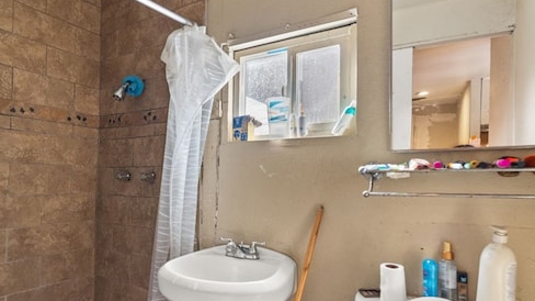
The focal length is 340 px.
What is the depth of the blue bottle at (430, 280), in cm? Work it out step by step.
Endpoints: (429, 258), (430, 296)
True size: about 13.3 cm
Size in the image = sqrt((430 - 429)^2 + (296 - 258)^2) = 38 px
Depth = focal length * true size / size in the image = 340 * 13.3 / 38 = 119.0 cm
